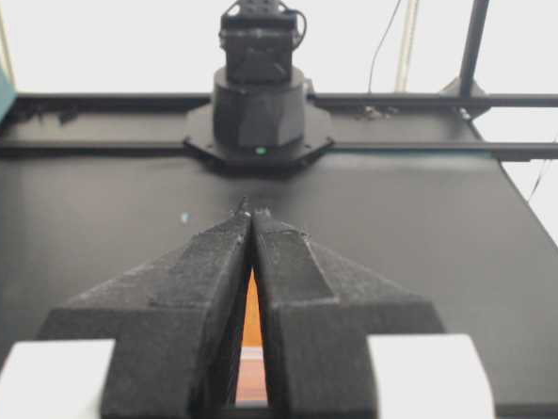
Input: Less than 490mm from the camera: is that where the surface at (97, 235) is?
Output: no
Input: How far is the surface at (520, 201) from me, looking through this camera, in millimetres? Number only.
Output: 730
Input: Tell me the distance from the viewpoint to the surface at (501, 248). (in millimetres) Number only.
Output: 644
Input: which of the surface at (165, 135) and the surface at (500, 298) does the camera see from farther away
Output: surface at (165, 135)
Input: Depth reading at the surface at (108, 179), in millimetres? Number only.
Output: 750
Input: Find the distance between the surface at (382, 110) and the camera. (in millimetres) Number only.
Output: 974
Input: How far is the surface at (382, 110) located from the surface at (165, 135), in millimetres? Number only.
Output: 353
